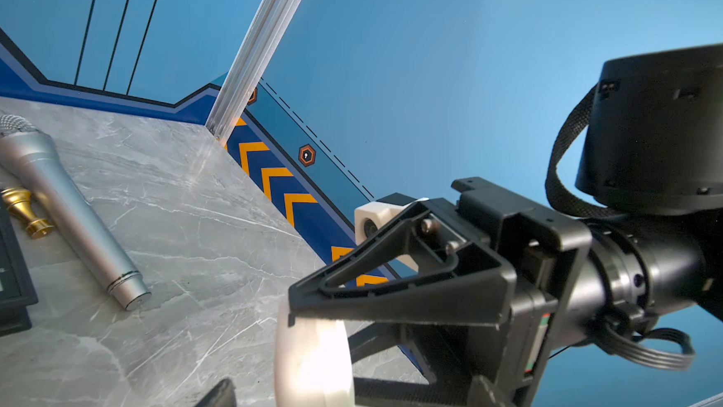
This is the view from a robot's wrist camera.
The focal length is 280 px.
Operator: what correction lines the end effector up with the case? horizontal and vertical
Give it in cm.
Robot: left by 1.2 centimeters, then up by 0.6 centimeters
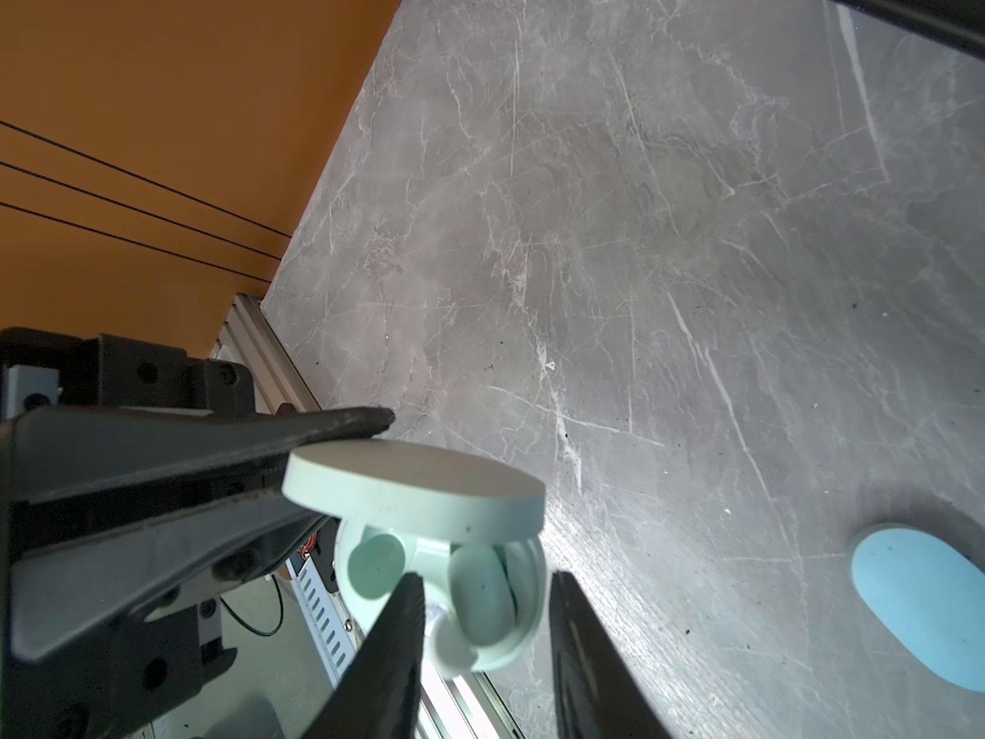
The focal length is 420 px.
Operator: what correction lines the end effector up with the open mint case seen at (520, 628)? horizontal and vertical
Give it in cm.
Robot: right by 1.0 centimeters, then down by 1.8 centimeters
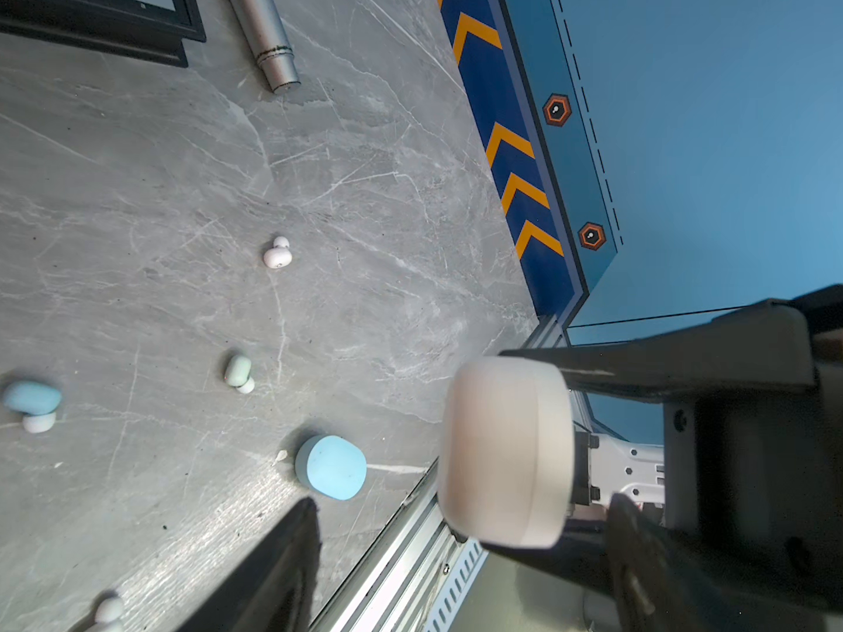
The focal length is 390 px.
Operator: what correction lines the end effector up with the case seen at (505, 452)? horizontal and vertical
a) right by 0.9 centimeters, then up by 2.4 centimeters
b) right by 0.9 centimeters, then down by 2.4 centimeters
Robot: a
